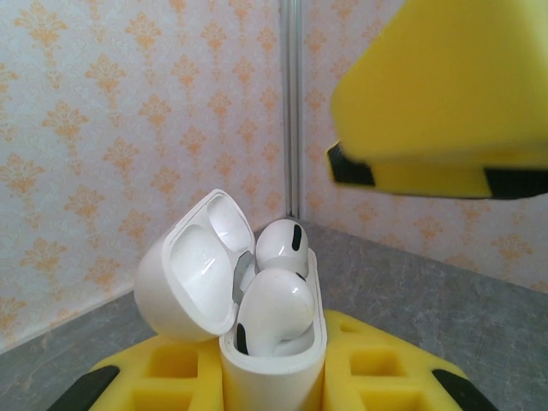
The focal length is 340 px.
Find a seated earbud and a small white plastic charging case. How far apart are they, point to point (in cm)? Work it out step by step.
Seated earbud: at (276, 307), depth: about 6.3 cm
Small white plastic charging case: at (197, 271), depth: about 6.6 cm
Gap in the image plane: about 1.7 cm
Depth gap = 6.6 - 6.3 = 0.3 cm
Total distance = sqrt(gap in the image plane^2 + depth gap^2) = sqrt(1.7^2 + 0.3^2) = 1.7 cm
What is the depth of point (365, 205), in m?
0.765
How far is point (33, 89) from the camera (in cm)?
44.7
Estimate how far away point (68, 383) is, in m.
0.397
